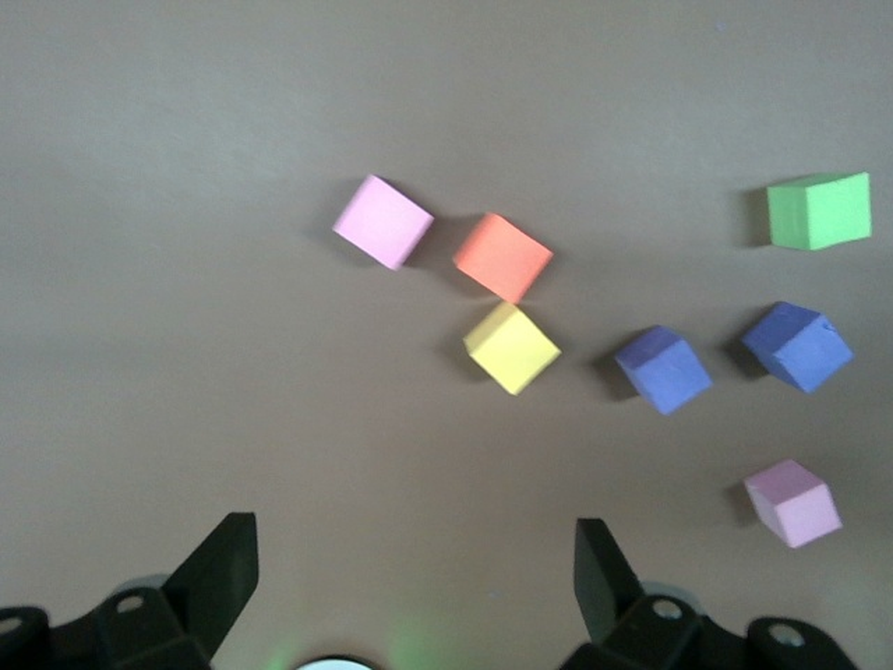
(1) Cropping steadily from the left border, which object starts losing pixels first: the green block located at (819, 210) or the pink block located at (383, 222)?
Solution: the pink block
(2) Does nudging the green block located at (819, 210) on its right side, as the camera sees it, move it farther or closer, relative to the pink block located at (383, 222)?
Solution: closer
